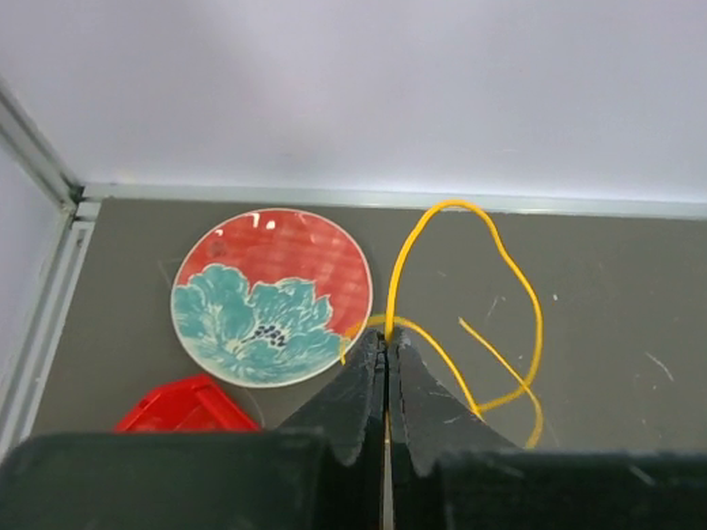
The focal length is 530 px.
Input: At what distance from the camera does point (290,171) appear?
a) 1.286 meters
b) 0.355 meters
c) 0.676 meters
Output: c
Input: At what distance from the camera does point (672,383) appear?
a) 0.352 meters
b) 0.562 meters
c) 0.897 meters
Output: b
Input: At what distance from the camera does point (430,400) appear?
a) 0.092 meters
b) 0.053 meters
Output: a
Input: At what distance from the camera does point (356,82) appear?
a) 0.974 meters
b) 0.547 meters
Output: b
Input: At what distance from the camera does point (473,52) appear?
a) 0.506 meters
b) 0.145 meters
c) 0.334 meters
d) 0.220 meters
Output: a
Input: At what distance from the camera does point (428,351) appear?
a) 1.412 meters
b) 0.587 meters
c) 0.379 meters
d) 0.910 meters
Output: b
